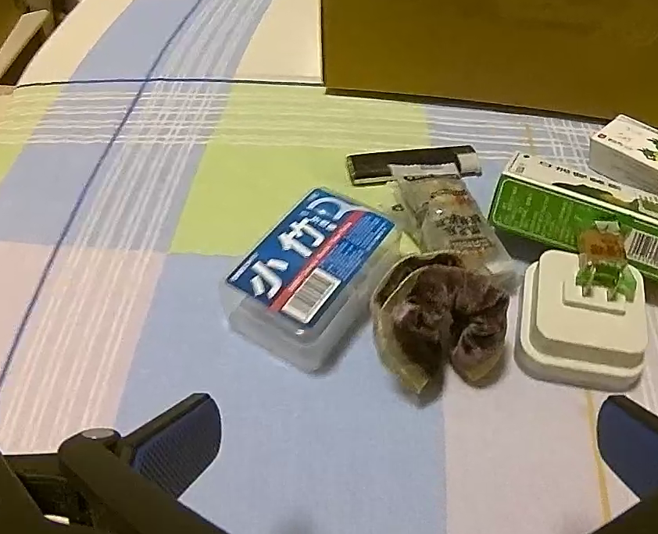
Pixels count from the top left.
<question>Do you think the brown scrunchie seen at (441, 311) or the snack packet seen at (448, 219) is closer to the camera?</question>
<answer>brown scrunchie</answer>
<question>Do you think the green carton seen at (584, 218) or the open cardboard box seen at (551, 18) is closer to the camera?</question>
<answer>green carton</answer>
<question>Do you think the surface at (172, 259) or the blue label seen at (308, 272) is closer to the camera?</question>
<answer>blue label seen at (308, 272)</answer>
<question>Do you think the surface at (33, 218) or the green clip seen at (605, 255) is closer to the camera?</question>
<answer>green clip seen at (605, 255)</answer>
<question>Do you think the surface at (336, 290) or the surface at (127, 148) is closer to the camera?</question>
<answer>surface at (336, 290)</answer>
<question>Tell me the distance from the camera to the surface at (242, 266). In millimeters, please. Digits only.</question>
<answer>264</answer>
